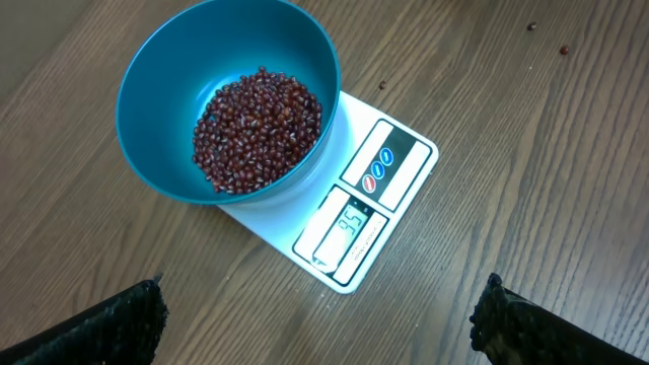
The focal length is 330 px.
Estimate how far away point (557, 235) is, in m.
0.267
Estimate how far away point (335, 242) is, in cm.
27.3
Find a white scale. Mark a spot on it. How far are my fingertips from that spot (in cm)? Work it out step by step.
Where the fingertips would meet: pixel (322, 300), depth ~ 9.5 cm
White scale: pixel (328, 221), depth ~ 27.7 cm
Ahead = object depth - fingertip depth = 27.7 - 9.5 = 18.2 cm
Right of the fingertips ~ 0.3 cm
Down from the fingertips ~ -0.2 cm
Total distance = sqrt(ahead**2 + right**2 + down**2) = sqrt(18.2**2 + 0.3**2 + (-0.2)**2) = 18.2 cm
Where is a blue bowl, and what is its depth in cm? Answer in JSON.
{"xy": [228, 37], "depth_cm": 28.2}
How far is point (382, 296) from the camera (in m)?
0.272
